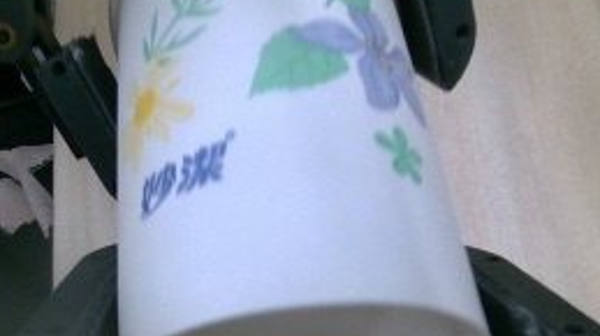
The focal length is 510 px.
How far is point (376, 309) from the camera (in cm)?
5.7
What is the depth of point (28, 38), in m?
0.096
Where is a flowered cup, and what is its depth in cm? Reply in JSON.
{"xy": [302, 320], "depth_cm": 5.8}
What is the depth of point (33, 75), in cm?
10.1
